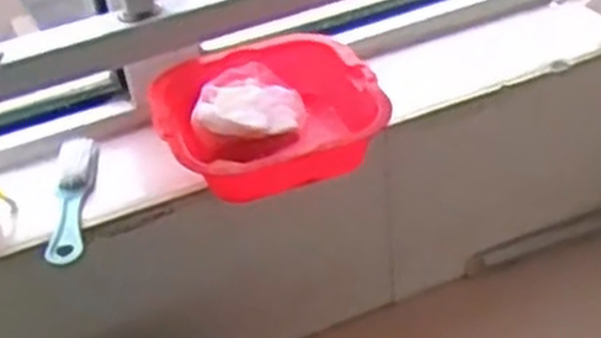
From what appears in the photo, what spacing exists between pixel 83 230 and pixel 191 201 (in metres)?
0.10

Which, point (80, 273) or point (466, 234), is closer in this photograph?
point (80, 273)

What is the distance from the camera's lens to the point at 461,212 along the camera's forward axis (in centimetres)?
96.4

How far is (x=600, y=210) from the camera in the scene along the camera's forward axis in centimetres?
103.7

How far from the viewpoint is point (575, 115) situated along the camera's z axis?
95.3 cm

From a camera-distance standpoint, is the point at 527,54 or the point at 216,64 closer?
the point at 216,64

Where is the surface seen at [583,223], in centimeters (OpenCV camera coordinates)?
(31.6, 6.1, 103.7)

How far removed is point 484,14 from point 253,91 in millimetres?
330

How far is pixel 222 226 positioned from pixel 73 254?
0.481 feet

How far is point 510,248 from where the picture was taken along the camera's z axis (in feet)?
3.34

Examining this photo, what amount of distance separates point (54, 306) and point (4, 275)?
2.79 inches

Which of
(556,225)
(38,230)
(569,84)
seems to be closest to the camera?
(38,230)

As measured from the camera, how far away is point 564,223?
103.0cm

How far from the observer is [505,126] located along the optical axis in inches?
36.28

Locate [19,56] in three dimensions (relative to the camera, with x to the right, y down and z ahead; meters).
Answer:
(-0.222, -0.089, 0.761)

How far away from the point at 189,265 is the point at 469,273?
0.31 meters

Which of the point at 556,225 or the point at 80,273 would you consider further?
the point at 556,225

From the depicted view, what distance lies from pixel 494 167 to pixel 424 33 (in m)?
0.18

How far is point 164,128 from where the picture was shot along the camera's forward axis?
2.610 ft

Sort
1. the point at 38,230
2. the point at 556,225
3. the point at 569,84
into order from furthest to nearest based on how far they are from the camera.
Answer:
1. the point at 556,225
2. the point at 569,84
3. the point at 38,230

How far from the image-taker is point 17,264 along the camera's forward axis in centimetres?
81.3

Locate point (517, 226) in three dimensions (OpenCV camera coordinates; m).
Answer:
(0.234, 0.062, 1.003)

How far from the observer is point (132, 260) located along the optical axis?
2.883 ft
